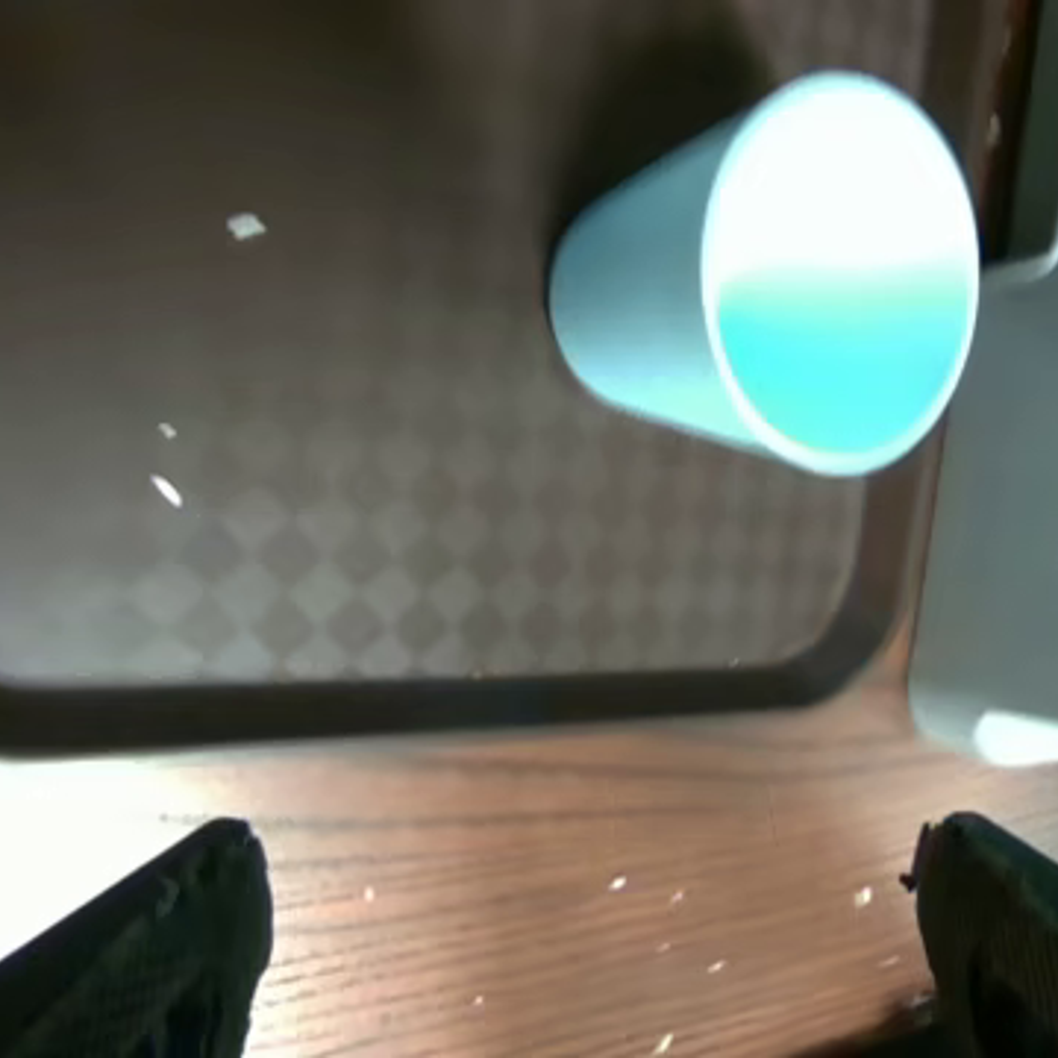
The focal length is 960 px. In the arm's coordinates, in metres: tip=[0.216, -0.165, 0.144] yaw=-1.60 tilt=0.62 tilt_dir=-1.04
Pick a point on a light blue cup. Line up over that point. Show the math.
Light blue cup: at (765, 277)
Where the gripper would land: (246, 592)
Error right in the picture: about 0.129 m
Error up in the picture: about 0.078 m
Picture right, in the arm's axes = (cos(yaw), sin(yaw)) = (cos(-1.60), sin(-1.60)) = (-0.029, -1.000)
Picture up, in the arm's axes = (-sin(yaw), cos(yaw)) = (1.000, -0.029)
Move = error right * picture right + error up * picture up = 0.129 * (-0.029, -1.000) + 0.078 * (1.000, -0.029) = (0.074, -0.131) m
Target = tip + move = (0.216, -0.165) + (0.074, -0.131) = (0.290, -0.296) m
Distance to move = sqrt(0.074^2 + (-0.131)^2) = 0.150 m
Lined up already (within 0.02 m)? 0.150 >= 0.02, so no
